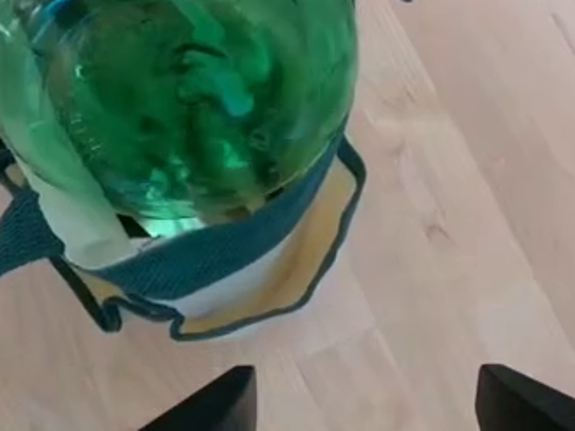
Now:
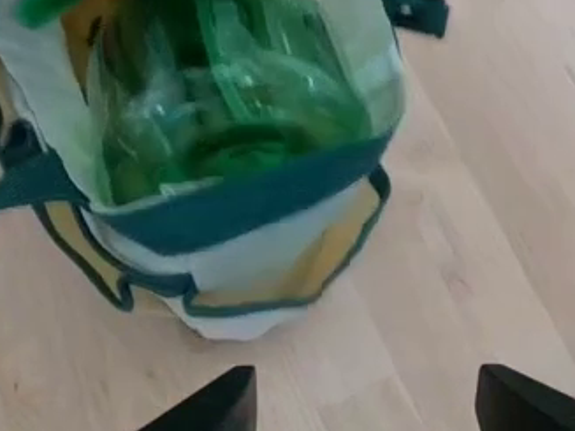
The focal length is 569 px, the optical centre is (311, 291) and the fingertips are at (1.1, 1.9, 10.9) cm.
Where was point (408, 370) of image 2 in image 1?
[388, 322]
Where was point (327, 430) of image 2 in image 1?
[307, 382]
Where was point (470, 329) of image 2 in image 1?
[451, 282]
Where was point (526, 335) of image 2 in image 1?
[508, 289]
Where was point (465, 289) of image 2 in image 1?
[446, 240]
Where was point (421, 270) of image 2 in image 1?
[401, 219]
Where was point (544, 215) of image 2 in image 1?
[527, 166]
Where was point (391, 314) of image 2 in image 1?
[371, 266]
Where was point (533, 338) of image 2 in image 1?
[515, 293]
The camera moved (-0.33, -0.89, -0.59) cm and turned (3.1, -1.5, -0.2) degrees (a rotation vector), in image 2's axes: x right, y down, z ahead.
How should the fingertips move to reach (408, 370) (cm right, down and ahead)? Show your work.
Match in image 1: (388, 322)
Lens distortion: small, but there's too little parallax to triangulate reliably
Depth by eye ≈ 30.0 cm
Right of the camera = (x − centre x) × depth ÷ focal length = (408 − 311) × 30.0 ÷ 569 = 5.1 cm
Down from the camera = (y − centre y) × depth ÷ focal length = (370 − 291) × 30.0 ÷ 569 = 4.2 cm
Offset = (right, down, depth) − fingertips = (5.1, 4.2, 30.0) − (1.1, 1.9, 10.9) = (4.0, 2.3, 19.1) cm
Between the fingers? no
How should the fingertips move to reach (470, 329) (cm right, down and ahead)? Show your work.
Match in image 1: (451, 282)
Lens distortion: small
With the camera's turn undone = (451, 282) rotated by (-3.1, 1.5, 0.2) degrees = (467, 313)
Disparity in y = 313 − 329 = -16 px
Pixels from centre = 313 − 291 = 22 px
Depth = (focal length × move down − pixels from centre × move ahead) ÷ disparity = (569 × (-0.89) − 22 × (-0.59)) ÷ (-16) = (-506.41 − (-12.98)) ÷ (-16) = -493.43 ÷ (-16) = 30.8 cm
Right of the camera = (x − centre x) × depth ÷ focal length = (470 − 311) × 30.8 ÷ 569 = 8.6 cm
Down from the camera = (y − centre y) × depth ÷ focal length = (329 − 291) × 30.8 ÷ 569 = 2.1 cm
Offset = (right, down, depth) − fingertips = (8.6, 2.1, 30.8) − (1.1, 1.9, 10.9) = (7.5, 0.2, 19.9) cm
Between the fingers? no
